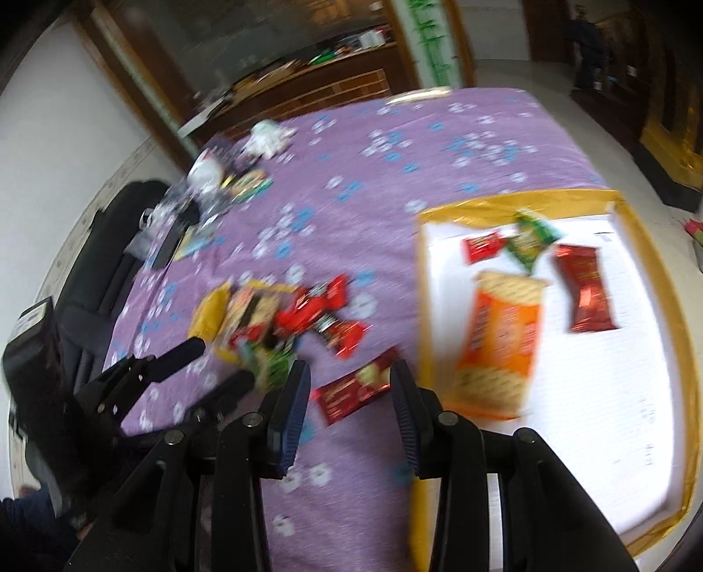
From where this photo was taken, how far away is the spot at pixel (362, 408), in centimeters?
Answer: 21.0 centimetres.
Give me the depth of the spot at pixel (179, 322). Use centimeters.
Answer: 35.8 centimetres.
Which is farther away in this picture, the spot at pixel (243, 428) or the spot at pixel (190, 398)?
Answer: The spot at pixel (190, 398).
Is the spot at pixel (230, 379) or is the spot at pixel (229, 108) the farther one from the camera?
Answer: The spot at pixel (229, 108).
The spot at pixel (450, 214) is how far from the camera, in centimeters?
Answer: 23.9 centimetres.
